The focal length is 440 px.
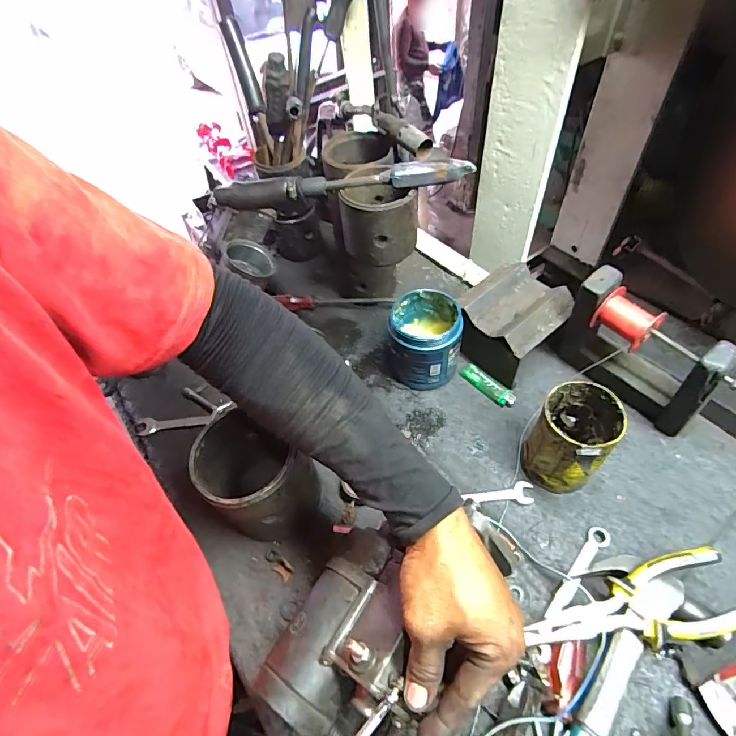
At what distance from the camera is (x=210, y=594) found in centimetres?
42.8

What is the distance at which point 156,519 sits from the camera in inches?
13.25

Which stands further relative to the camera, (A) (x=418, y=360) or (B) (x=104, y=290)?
(A) (x=418, y=360)

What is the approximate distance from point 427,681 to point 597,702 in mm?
168

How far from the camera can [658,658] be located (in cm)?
39.5

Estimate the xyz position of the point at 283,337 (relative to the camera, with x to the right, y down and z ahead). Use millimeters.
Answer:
(-62, -22, 319)

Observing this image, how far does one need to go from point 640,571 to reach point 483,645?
0.21 m

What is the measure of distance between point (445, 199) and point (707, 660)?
2281 millimetres

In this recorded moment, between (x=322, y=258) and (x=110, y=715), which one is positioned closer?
(x=110, y=715)

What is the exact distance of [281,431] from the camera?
33.1 centimetres

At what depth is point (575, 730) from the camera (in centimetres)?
34.5

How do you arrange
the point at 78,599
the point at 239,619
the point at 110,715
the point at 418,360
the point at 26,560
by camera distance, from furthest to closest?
the point at 418,360 → the point at 239,619 → the point at 110,715 → the point at 78,599 → the point at 26,560

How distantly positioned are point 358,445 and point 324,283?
489 mm

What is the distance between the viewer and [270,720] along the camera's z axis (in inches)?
15.49

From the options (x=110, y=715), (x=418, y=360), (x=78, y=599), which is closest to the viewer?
(x=78, y=599)

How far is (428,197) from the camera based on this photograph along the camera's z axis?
237.2 centimetres

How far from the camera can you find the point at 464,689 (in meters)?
0.28

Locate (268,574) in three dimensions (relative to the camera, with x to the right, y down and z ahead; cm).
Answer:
(-10.8, 22.3, 47.1)

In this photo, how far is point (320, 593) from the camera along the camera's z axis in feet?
1.28

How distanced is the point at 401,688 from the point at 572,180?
1022mm

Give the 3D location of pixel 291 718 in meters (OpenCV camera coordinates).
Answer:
(-0.059, 0.268, 0.334)

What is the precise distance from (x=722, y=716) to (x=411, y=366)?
421 millimetres
